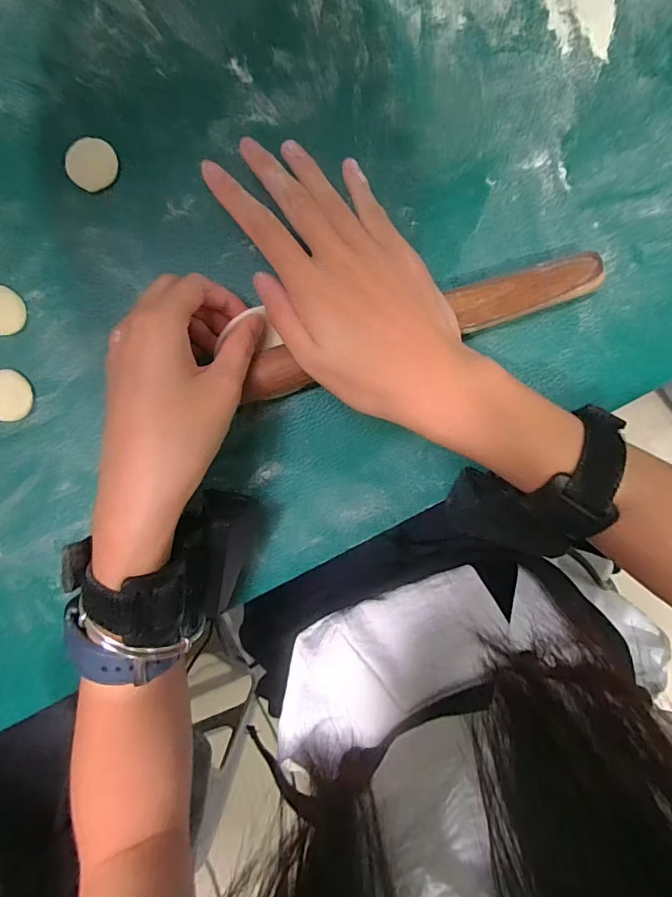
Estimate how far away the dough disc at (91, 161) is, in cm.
26.2
